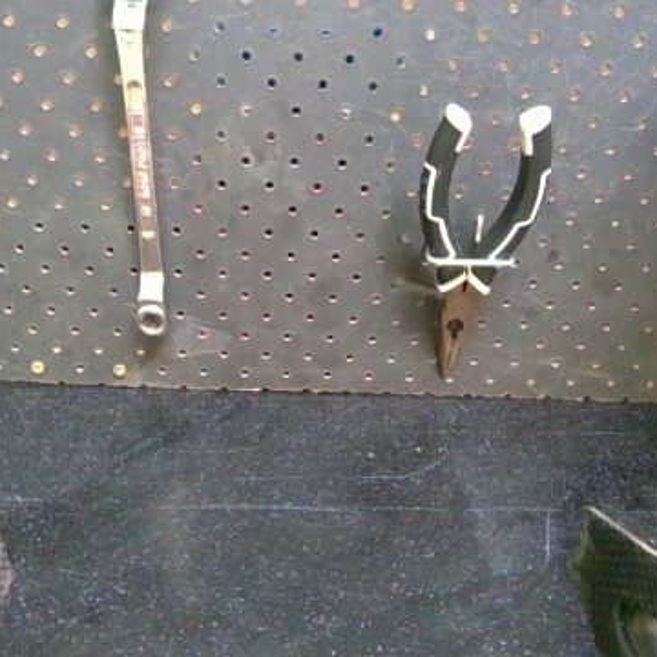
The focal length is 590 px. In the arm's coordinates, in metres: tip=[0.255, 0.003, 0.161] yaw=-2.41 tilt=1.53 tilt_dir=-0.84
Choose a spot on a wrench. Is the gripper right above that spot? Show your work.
Wrench: at (139, 165)
Spot straight below the gripper: below the picture
Offset right in the picture ≈ -0.087 m
Offset up in the picture ≈ 0.242 m
Picture right, in the arm's axes = (cos(yaw), sin(yaw)) = (cos(-2.41), sin(-2.41)) = (-0.744, -0.668)
Picture up, in the arm's axes = (-sin(yaw), cos(yaw)) = (0.668, -0.744)
Move = offset right · picture right + offset up · picture up = -0.087 · (-0.744, -0.668) + 0.242 · (0.668, -0.744) = (0.226, -0.122) m
Goal = tip + move = (0.255, 0.003) + (0.226, -0.122) = (0.481, -0.119) m
Length of the move = √(0.226² + (-0.122)²) = 0.257 m
Lined up (within 0.02 m)? 0.257 ≥ 0.02, so no
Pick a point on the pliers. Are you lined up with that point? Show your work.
Pliers: at (462, 307)
Spot straight below the gripper: below the picture
Offset right in the picture ≈ 0.094 m
Offset up in the picture ≈ 0.234 m
Picture right, in the arm's axes = (cos(yaw), sin(yaw)) = (cos(-2.41), sin(-2.41)) = (-0.744, -0.668)
Picture up, in the arm's axes = (-sin(yaw), cos(yaw)) = (0.668, -0.744)
Move = offset right · picture right + offset up · picture up = 0.094 · (-0.744, -0.668) + 0.234 · (0.668, -0.744) = (0.086, -0.237) m
Goal = tip + move = (0.255, 0.003) + (0.086, -0.237) = (0.341, -0.234) m
Length of the move = √(0.086² + (-0.237)²) = 0.252 m
Lined up (within 0.02 m)? 0.252 ≥ 0.02, so no
